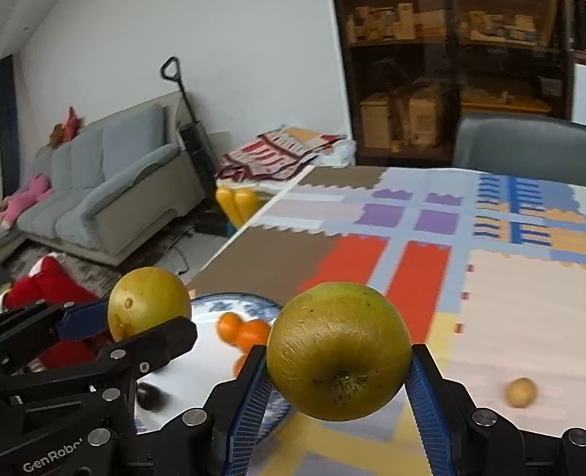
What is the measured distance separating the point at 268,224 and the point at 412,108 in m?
0.963

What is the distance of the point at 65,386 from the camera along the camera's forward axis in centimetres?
10.0

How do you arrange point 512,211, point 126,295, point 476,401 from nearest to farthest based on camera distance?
point 126,295 → point 476,401 → point 512,211

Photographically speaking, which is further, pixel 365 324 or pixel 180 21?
pixel 180 21

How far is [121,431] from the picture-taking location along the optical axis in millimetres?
92

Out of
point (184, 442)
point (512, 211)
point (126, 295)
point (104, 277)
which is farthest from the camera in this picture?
point (104, 277)

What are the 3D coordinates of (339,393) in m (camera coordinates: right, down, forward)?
(0.013, 0.047, 0.094)

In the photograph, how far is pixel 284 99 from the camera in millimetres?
1681

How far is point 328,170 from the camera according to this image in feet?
2.288

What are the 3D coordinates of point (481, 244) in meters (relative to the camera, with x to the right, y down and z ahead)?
(0.245, 0.005, 0.397)

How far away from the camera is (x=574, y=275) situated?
304 mm

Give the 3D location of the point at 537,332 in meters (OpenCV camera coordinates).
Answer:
(0.239, 0.091, 0.261)

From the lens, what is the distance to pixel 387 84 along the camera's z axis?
122.3 cm

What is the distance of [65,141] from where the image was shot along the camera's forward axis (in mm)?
2805

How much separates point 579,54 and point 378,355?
1.149 meters

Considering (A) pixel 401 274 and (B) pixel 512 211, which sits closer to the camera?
(A) pixel 401 274

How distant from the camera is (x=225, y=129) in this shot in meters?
1.967

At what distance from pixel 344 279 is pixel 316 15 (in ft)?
4.761

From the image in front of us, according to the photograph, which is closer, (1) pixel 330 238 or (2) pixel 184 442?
(2) pixel 184 442

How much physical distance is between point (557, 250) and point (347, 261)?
11.32 inches

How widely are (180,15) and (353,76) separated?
125.7 centimetres

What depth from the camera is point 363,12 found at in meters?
1.120

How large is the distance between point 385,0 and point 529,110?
680mm
